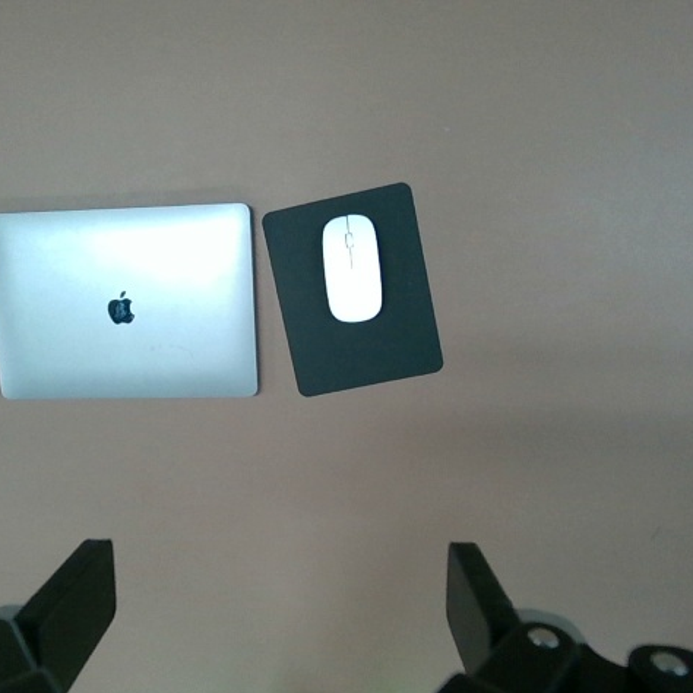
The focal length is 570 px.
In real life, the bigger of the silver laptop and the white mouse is the silver laptop.
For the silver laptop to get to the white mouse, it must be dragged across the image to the right.
